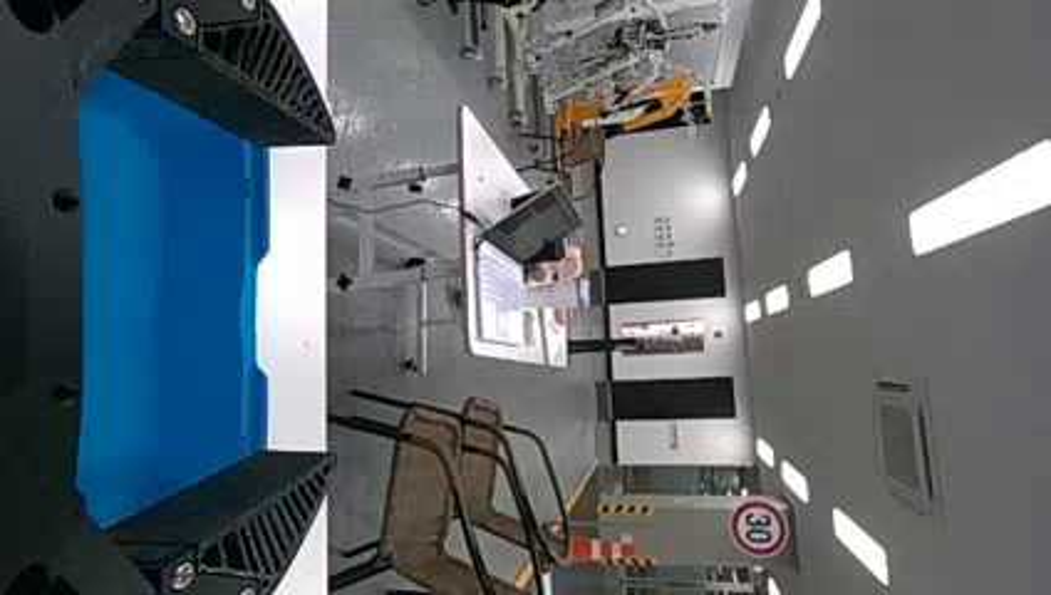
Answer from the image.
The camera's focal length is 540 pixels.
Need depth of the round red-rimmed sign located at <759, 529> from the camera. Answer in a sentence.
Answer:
The round red-rimmed sign located at <759, 529> appears at a camera distance of 4.405 metres.
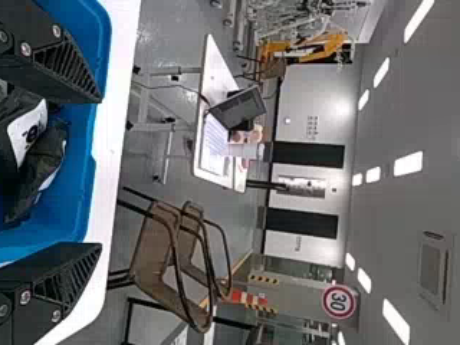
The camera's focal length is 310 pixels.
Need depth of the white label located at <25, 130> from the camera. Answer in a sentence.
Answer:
The white label located at <25, 130> appears at a camera distance of 0.339 metres.
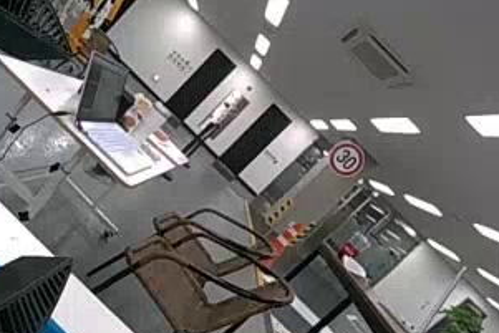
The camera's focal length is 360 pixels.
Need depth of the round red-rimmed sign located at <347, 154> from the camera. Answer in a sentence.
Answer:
The round red-rimmed sign located at <347, 154> appears at a camera distance of 4.722 metres.
